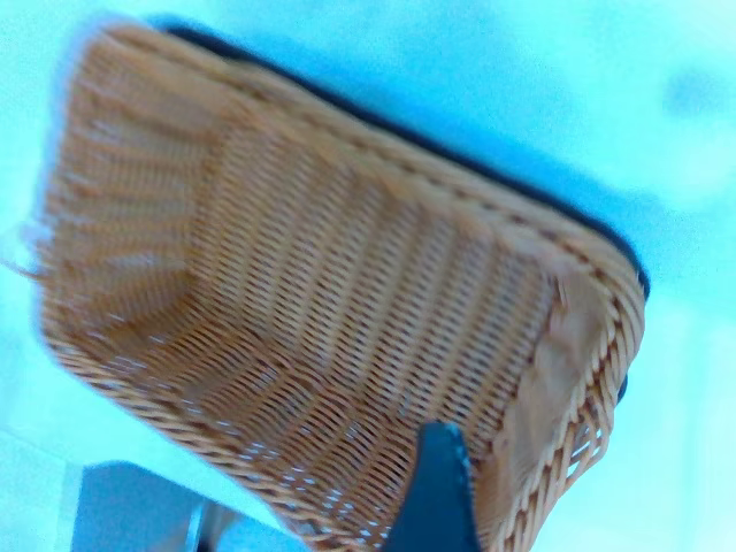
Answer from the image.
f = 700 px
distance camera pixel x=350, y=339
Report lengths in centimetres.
Approximately 45.3 cm
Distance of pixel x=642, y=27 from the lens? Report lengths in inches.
Approximately 14.6 in
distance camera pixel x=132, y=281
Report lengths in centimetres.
Approximately 45.0 cm
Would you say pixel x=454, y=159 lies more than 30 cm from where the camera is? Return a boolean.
True
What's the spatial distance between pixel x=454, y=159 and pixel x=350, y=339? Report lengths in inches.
Approximately 5.2 in
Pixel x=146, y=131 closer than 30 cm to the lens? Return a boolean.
False
